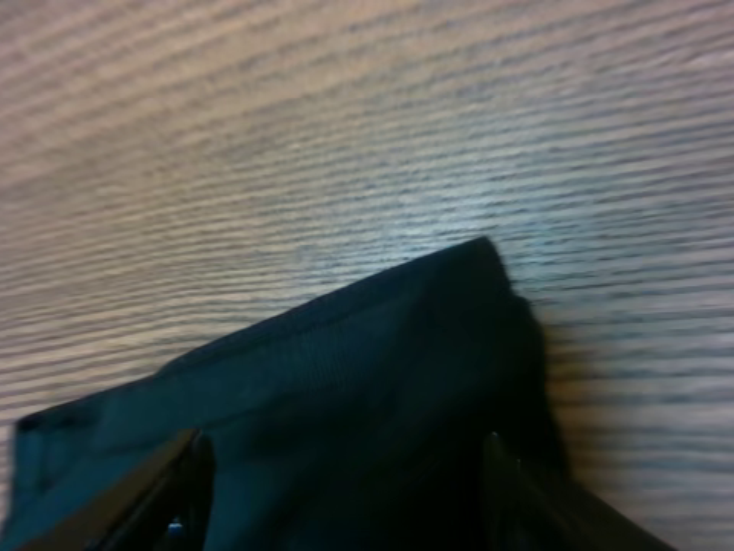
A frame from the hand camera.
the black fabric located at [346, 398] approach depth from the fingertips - 0.026 meters
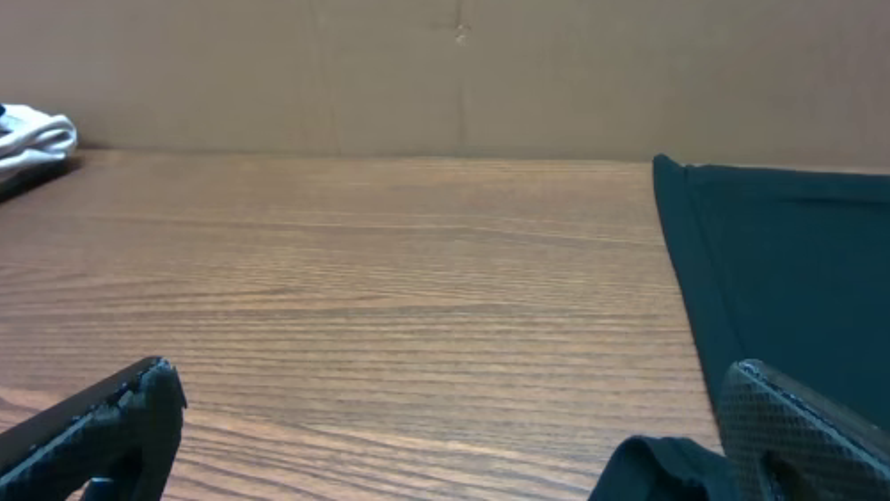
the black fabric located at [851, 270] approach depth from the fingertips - 0.277 meters
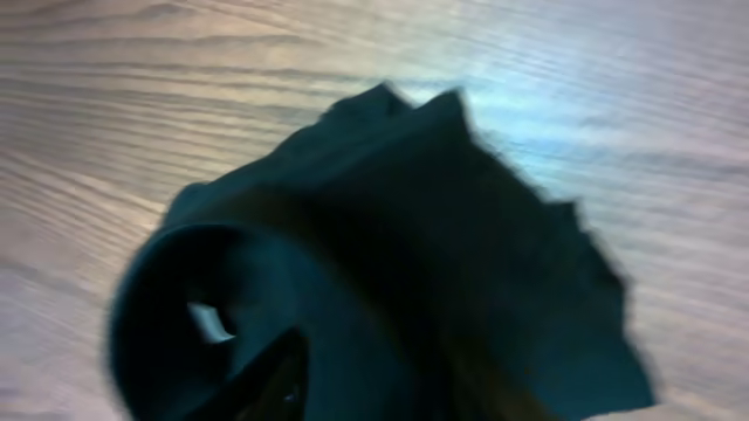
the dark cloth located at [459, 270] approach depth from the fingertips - 0.087 meters
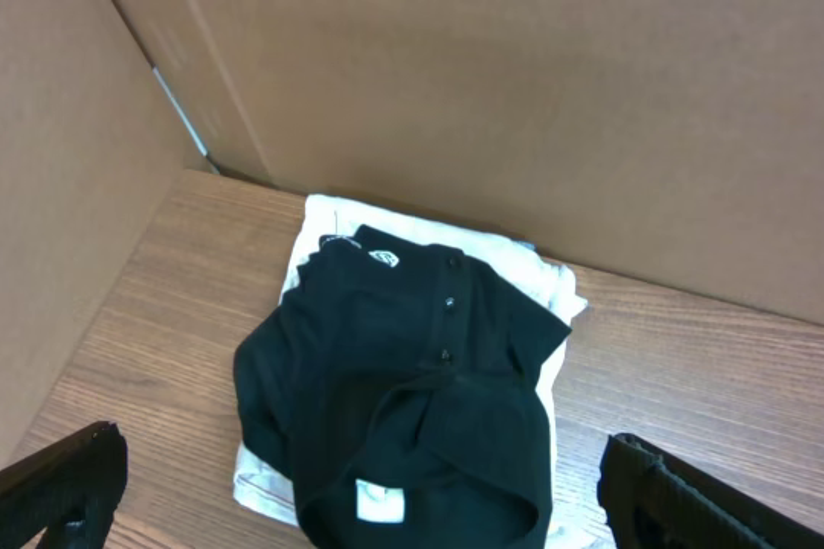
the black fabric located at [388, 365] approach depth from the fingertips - 0.213 meters
